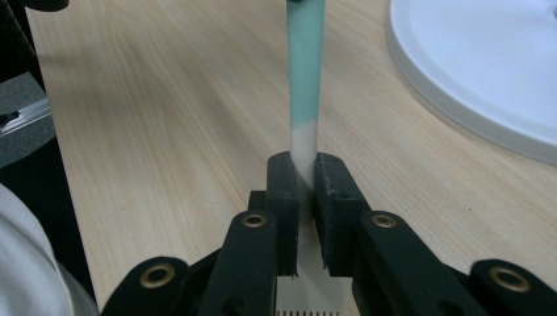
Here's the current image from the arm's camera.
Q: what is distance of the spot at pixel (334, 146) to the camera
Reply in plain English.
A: 15.4 cm, roughly.
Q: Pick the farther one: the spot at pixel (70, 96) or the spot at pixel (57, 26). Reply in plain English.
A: The spot at pixel (57, 26) is deeper.
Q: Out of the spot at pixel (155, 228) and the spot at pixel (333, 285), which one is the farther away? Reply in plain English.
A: The spot at pixel (155, 228) is farther.
